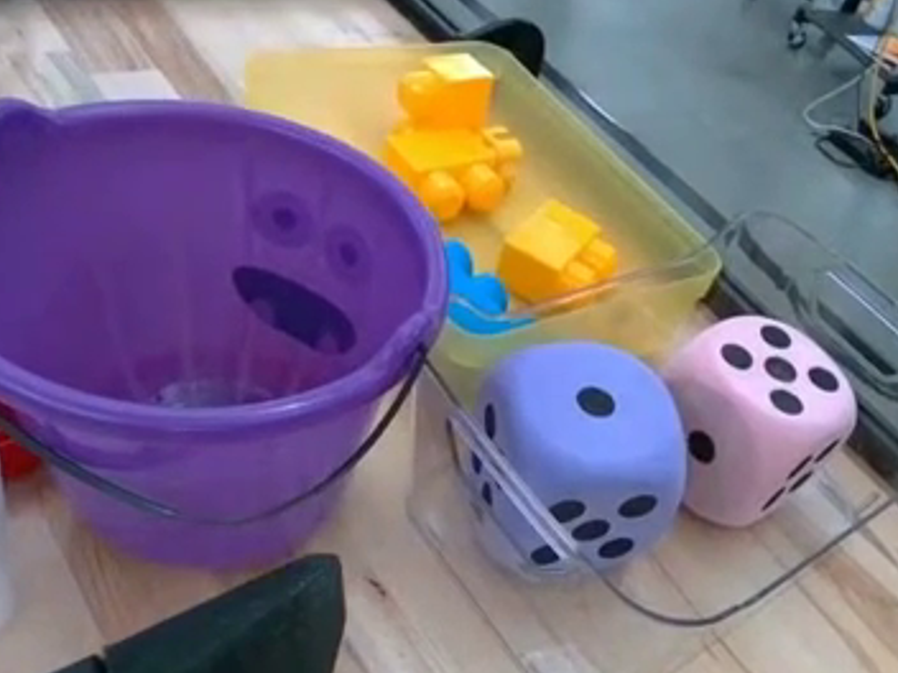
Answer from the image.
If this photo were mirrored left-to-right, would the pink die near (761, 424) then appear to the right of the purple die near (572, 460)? no
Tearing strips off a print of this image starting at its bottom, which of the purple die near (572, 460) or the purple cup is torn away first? the purple die
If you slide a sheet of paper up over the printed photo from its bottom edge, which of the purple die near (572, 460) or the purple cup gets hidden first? the purple die
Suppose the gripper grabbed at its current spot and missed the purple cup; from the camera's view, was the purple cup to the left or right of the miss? left
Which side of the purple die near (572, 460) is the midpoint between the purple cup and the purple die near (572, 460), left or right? left
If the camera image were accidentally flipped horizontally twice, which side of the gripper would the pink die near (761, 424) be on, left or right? right
